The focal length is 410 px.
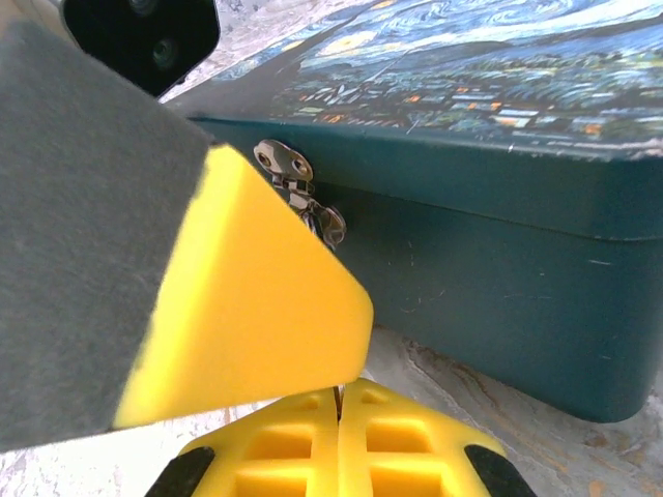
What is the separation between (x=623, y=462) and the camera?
108 mm

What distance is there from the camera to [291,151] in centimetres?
10.3

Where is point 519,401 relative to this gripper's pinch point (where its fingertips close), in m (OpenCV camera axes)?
(0.058, 0.013, 0.034)

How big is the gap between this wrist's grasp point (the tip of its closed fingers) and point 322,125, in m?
0.07

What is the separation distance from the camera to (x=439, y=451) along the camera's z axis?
62 millimetres

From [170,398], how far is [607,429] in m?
0.12

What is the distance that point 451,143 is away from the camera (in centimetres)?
7.4

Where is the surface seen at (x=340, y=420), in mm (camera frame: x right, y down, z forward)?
(1, 31, 73)

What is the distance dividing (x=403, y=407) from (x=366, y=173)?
5.0 cm

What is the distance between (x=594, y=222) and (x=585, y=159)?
0.038ft

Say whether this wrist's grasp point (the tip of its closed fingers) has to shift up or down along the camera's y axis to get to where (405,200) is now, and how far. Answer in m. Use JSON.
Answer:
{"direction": "up", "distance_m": 0.046}

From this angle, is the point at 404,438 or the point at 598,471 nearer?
the point at 404,438

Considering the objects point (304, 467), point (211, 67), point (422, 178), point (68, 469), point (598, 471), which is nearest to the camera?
point (304, 467)

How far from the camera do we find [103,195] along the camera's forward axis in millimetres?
40

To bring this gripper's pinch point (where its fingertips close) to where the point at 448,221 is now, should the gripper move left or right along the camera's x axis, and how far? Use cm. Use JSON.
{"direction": "right", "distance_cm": 2.3}

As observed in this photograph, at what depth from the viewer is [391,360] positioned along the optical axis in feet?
0.51

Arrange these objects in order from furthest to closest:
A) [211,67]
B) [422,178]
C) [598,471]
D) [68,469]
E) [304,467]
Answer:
[211,67] → [68,469] → [598,471] → [422,178] → [304,467]

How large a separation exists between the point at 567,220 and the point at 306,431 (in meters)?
0.06

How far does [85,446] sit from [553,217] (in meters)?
0.23

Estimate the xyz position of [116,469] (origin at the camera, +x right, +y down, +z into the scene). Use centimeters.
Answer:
(-9.6, 9.8, 17.7)

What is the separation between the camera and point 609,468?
0.11m

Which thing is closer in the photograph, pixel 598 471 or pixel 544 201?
pixel 544 201

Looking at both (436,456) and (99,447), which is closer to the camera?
(436,456)

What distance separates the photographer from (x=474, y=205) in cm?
7.9

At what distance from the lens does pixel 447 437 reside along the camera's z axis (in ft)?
0.22

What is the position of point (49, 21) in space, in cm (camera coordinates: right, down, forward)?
(-5.5, -4.4, 7.8)
